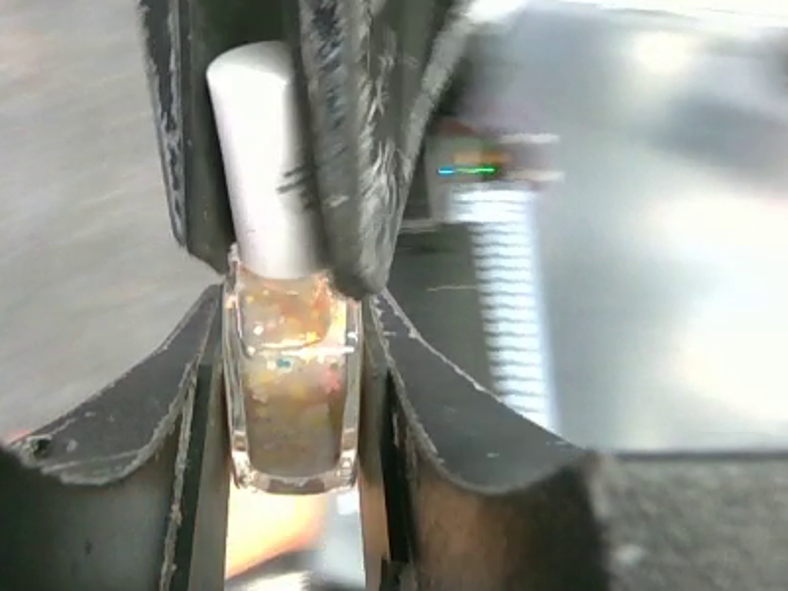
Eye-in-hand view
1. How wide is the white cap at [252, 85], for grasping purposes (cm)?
roughly 1.1cm
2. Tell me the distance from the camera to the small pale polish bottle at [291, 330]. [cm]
roughly 11.0cm
